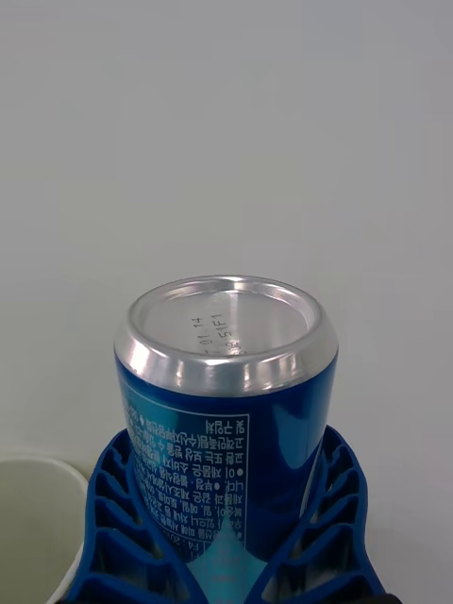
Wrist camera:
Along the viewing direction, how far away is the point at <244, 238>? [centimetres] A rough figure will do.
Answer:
Approx. 26 centimetres.
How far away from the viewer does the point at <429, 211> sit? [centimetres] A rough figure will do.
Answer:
Approx. 23 centimetres.
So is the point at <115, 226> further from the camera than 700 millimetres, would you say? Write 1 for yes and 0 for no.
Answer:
0
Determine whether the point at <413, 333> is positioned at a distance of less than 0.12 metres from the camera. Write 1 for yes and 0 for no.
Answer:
0
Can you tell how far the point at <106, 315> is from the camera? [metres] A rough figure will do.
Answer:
Approx. 0.31 metres.
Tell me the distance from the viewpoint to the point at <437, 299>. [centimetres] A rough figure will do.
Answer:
Approx. 24 centimetres.
